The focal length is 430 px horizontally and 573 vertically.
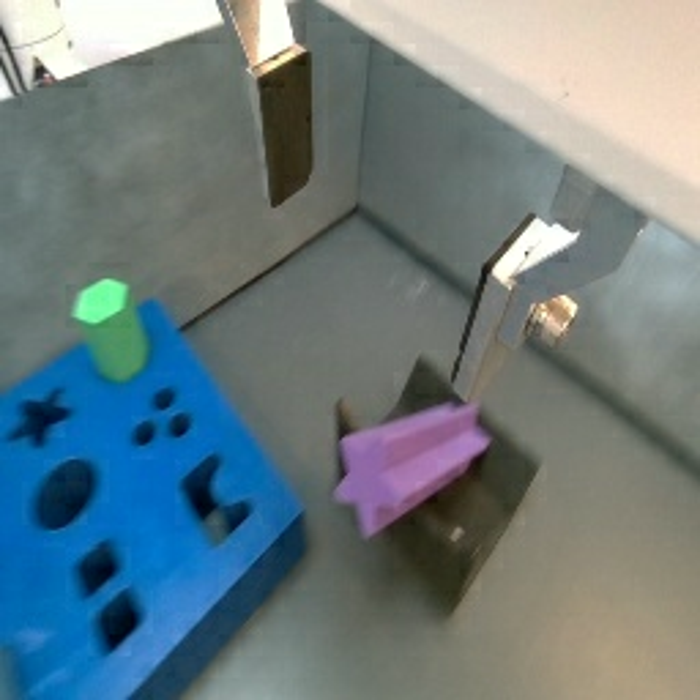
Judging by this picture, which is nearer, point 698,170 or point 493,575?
point 698,170

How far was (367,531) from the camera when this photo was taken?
238 mm

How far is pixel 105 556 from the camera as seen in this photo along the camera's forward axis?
0.29 meters

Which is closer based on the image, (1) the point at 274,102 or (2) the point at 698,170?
(2) the point at 698,170

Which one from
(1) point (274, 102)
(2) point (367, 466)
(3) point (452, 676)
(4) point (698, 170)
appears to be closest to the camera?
(4) point (698, 170)

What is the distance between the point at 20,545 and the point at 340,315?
30.9 cm

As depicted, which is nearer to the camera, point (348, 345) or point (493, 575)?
point (493, 575)

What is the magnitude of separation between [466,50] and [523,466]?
0.30 metres

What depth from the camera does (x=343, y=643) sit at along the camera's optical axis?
0.968 feet

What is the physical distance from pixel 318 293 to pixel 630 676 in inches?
14.42

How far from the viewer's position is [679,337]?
37.4 centimetres

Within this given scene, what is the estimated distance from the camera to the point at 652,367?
38.2 centimetres

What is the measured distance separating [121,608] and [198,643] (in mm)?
54

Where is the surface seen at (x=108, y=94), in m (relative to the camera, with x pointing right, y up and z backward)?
(-0.231, 0.192, -0.420)

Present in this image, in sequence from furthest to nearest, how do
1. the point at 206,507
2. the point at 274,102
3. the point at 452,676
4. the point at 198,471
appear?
the point at 206,507, the point at 198,471, the point at 452,676, the point at 274,102

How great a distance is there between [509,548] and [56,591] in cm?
31.5

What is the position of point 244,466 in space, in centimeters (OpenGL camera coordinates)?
(-7.0, -6.2, -31.1)

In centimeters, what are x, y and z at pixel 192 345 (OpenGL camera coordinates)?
(-15.5, 0.6, -44.4)

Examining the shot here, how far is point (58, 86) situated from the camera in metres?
0.40

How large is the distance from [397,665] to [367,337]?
0.23m

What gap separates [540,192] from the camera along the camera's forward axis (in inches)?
17.52

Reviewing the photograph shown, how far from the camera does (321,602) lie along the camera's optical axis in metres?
0.31

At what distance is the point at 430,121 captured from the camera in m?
0.52
